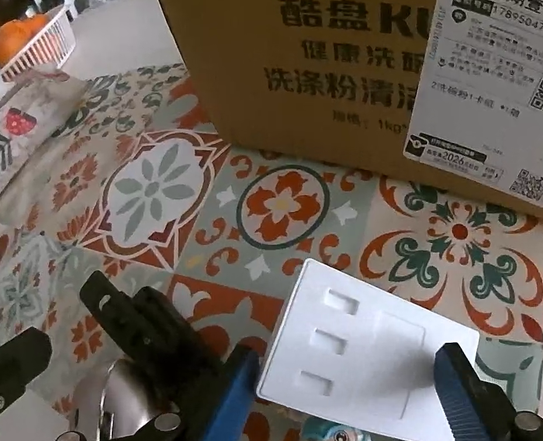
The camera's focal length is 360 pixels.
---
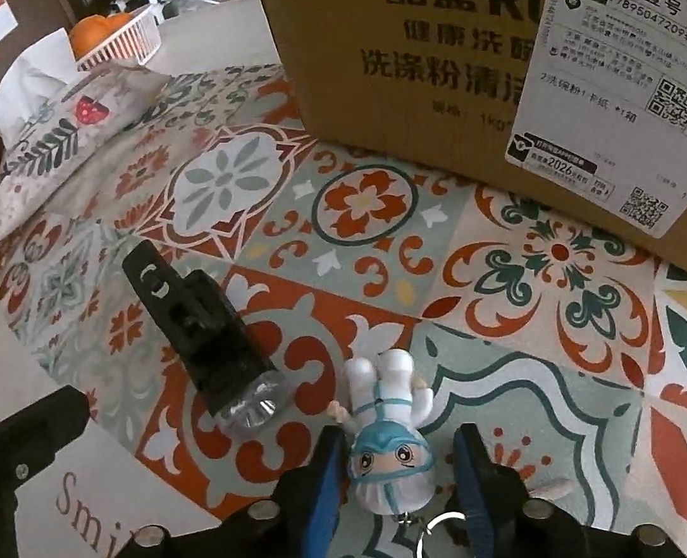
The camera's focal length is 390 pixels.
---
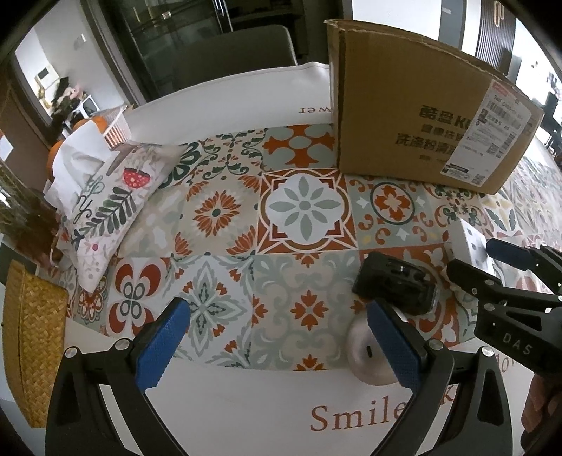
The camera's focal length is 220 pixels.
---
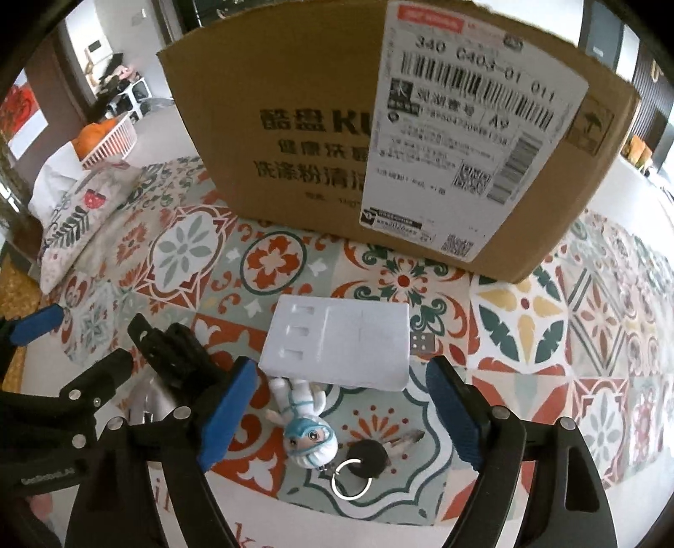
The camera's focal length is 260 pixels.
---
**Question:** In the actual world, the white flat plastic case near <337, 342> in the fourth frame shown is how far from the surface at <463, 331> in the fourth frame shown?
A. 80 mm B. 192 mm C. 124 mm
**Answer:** A

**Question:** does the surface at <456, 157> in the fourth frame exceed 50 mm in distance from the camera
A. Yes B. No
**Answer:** A

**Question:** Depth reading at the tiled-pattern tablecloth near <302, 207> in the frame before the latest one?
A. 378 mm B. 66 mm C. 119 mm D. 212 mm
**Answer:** D

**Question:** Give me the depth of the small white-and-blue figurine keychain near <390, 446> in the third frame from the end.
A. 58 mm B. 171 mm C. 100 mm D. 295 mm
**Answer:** C

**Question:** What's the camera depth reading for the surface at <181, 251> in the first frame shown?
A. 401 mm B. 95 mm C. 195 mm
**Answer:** C

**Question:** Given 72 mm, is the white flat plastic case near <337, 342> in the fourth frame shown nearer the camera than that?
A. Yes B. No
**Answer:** B

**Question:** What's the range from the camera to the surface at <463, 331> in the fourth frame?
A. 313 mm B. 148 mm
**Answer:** B

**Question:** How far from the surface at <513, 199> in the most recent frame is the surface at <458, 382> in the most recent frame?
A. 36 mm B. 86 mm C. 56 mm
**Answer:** B

